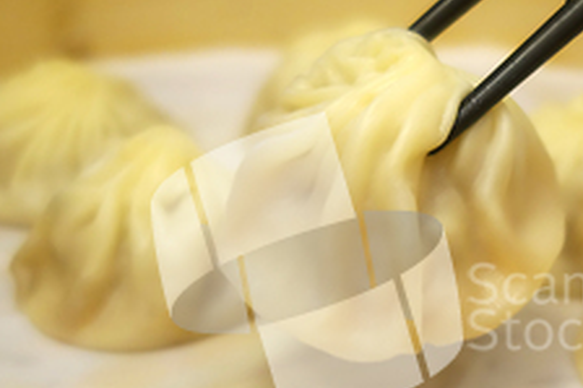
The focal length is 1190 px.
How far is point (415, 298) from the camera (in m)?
0.168
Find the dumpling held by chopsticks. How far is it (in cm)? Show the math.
Position in the image: (448, 183)
Opposite edges: (329, 50), (545, 277)
Apparent span = √((545 - 329)² + (277 - 50)²) = 313 px
Real span ≈ 4.4 cm
Distance from the camera = focal length · real span / apparent span = 1190 · 4.4 / 313 = 16.7 cm
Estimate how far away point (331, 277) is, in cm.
16.7
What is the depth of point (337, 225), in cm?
16.5
